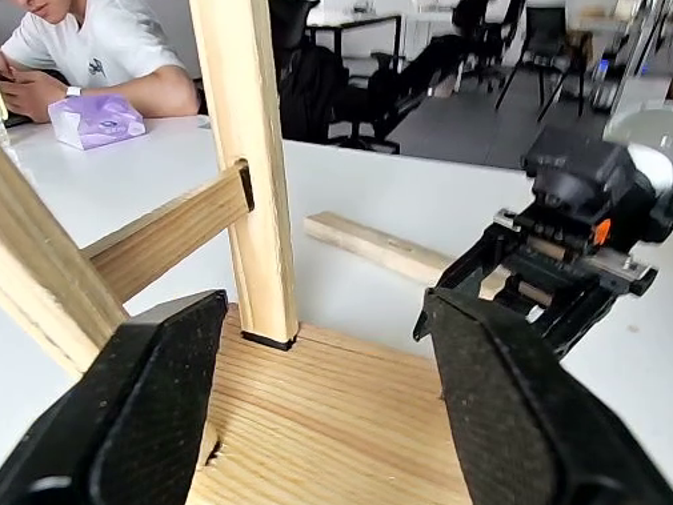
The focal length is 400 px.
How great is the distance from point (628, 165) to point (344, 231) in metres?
0.238

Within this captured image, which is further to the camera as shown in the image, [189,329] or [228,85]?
[228,85]

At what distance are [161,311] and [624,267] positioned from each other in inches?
8.64

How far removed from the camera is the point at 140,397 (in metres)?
0.057

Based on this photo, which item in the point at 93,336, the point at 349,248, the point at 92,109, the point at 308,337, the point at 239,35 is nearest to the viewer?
the point at 93,336

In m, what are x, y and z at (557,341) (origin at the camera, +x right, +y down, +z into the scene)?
(0.105, 0.043, 0.197)

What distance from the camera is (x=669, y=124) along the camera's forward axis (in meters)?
0.248

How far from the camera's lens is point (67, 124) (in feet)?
2.139

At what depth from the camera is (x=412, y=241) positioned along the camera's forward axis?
408 mm

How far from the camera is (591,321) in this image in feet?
0.677

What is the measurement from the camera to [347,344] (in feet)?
0.878

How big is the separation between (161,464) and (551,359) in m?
0.064

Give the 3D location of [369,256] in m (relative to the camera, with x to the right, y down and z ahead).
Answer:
(0.031, 0.004, 0.382)

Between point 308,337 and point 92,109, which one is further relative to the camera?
point 92,109

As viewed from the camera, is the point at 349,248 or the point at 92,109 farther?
the point at 92,109

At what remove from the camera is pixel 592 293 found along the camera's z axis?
0.208 m

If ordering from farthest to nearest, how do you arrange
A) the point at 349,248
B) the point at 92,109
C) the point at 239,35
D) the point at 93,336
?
1. the point at 92,109
2. the point at 349,248
3. the point at 239,35
4. the point at 93,336

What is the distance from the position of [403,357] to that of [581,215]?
12.8 centimetres

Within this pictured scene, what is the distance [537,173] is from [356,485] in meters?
0.175

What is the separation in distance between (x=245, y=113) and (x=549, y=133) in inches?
5.87

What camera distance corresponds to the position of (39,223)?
10.1 centimetres

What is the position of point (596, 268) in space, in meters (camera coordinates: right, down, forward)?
(0.129, 0.008, 0.209)

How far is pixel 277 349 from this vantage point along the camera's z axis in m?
0.260
